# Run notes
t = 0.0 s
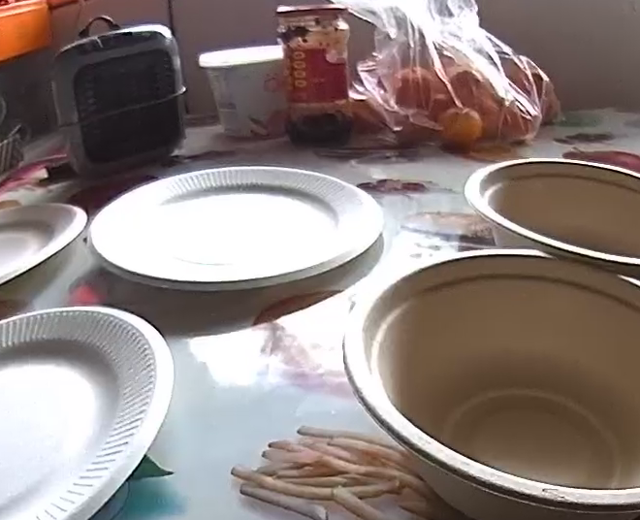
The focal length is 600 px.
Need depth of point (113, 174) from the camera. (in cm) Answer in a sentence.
The depth is 54.0 centimetres.
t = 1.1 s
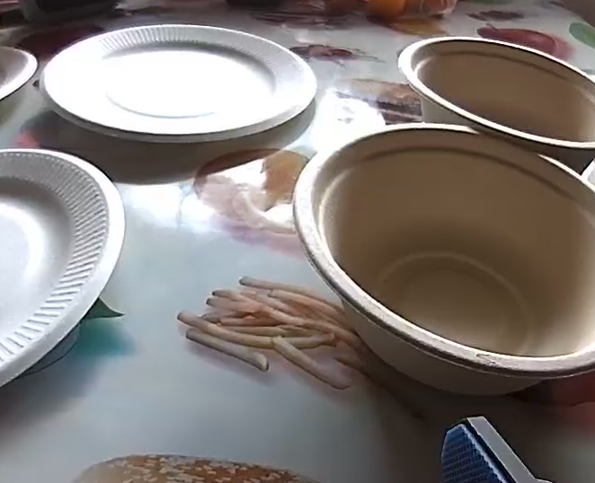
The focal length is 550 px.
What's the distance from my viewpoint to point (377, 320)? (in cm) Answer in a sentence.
That's 14.3 centimetres.
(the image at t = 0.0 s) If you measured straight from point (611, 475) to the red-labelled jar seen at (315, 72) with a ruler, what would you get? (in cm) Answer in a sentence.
It comes to 43.8 centimetres.
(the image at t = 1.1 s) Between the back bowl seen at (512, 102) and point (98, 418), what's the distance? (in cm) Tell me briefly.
Approximately 28.8 centimetres.
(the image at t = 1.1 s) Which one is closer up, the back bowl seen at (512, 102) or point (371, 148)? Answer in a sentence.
The closer one is point (371, 148).
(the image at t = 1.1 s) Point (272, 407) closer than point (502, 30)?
yep
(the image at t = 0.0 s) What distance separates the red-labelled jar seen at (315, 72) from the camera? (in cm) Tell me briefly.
Depth: 52.8 centimetres.
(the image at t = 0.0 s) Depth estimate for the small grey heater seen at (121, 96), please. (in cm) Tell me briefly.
Somewhere near 51.0 centimetres.
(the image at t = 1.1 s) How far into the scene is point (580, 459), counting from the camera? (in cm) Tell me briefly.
Roughly 16.0 centimetres.
